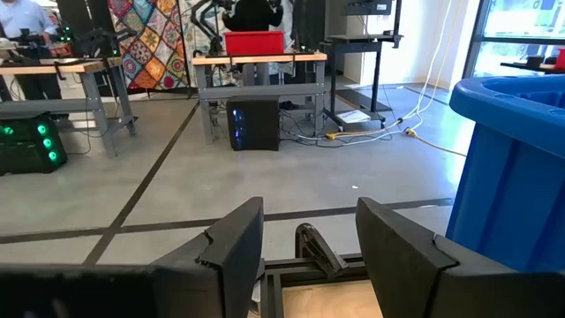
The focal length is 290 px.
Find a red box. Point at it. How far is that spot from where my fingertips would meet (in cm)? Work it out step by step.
Where the fingertips would meet: pixel (311, 211), depth ≈ 11.0 cm
Red box: pixel (261, 42), depth ≈ 256.9 cm
Ahead = object depth − fingertip depth = 256.9 − 11.0 = 245.9 cm
Right of the fingertips ≈ -22.2 cm
Down from the fingertips ≈ -109.3 cm
Straight-line distance = √(ahead² + right² + down²) = √(245.9² + (-22.2)² + (-109.3)²) = 270.0 cm
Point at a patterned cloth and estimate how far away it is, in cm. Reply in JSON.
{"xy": [154, 56], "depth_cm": 454.8}
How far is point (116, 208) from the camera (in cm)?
188.4
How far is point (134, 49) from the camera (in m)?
4.516
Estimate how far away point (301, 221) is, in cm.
175.5
